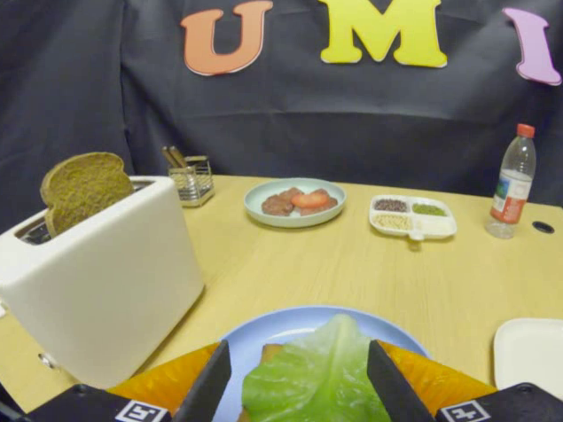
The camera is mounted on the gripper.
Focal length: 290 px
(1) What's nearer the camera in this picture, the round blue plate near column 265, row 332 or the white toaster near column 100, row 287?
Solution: the white toaster
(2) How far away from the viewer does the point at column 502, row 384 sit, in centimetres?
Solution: 15.2cm
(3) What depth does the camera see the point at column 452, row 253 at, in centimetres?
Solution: 39.2cm
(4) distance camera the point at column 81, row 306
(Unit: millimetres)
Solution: 166mm
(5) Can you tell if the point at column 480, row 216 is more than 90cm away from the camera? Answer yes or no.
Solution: no
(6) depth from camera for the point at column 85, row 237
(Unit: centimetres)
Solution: 17.5cm
